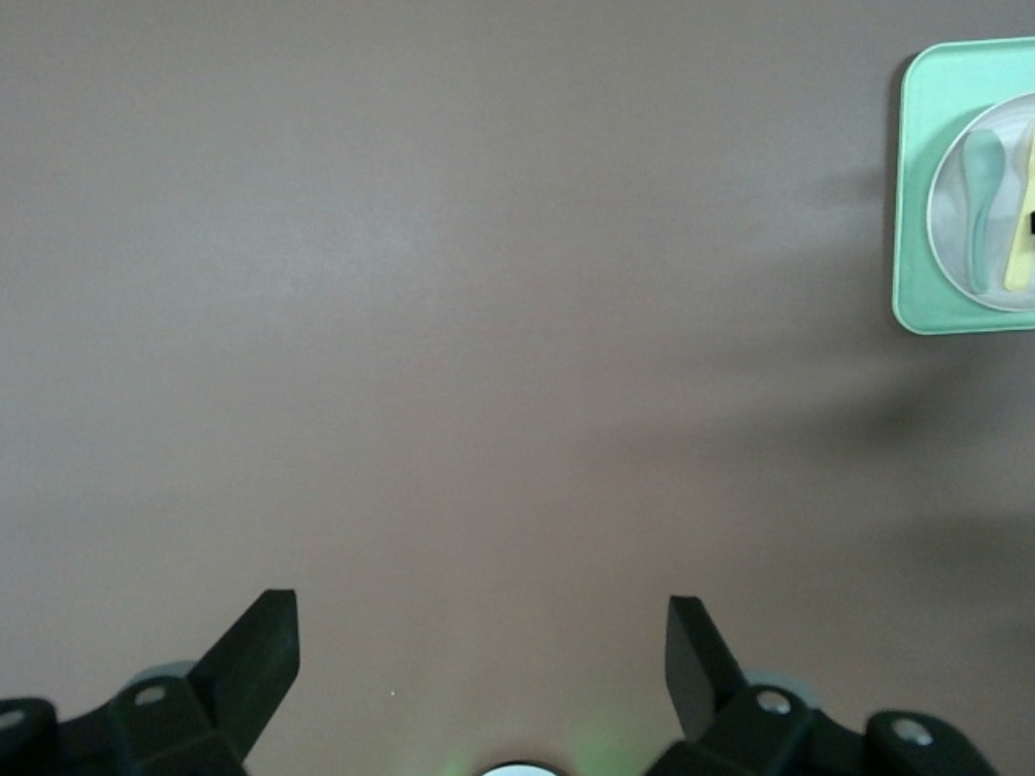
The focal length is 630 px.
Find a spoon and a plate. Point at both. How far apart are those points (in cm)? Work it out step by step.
Spoon: pixel (982, 146), depth ≈ 58.2 cm
Plate: pixel (943, 230), depth ≈ 59.5 cm
Gap in the image plane ≈ 8.0 cm
Depth gap = 59.5 - 58.2 = 1.3 cm
Distance = √(gap in the image plane² + depth gap²) = √(8.0² + 1.3²) = 8.1 cm
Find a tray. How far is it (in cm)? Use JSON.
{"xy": [954, 81], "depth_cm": 57.9}
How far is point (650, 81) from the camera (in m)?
0.59
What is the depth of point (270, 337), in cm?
63.1
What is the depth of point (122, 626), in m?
0.68
